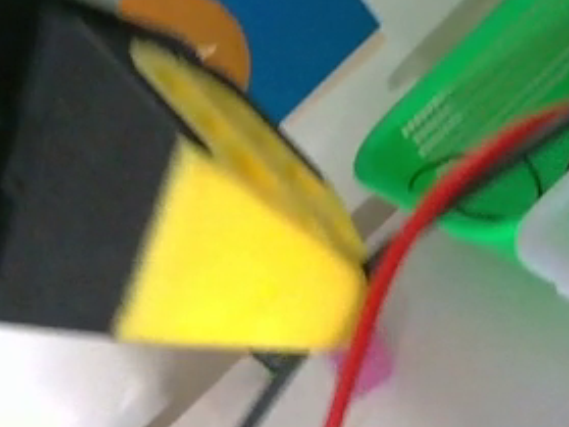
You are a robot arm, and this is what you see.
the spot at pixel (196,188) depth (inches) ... 5
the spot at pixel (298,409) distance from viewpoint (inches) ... 26
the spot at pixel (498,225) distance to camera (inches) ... 20
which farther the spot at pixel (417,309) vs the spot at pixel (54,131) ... spot at pixel (417,309)
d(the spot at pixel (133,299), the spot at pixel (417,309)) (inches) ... 22
